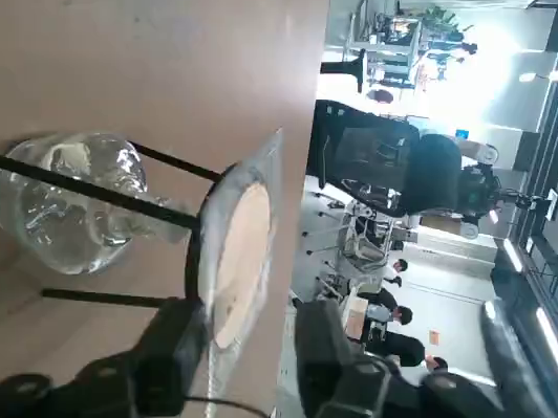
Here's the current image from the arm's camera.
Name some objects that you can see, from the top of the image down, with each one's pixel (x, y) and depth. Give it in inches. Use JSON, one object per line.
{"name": "black office chair", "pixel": [385, 165], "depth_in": 70.4}
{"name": "wire gauze mat", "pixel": [239, 218], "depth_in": 7.5}

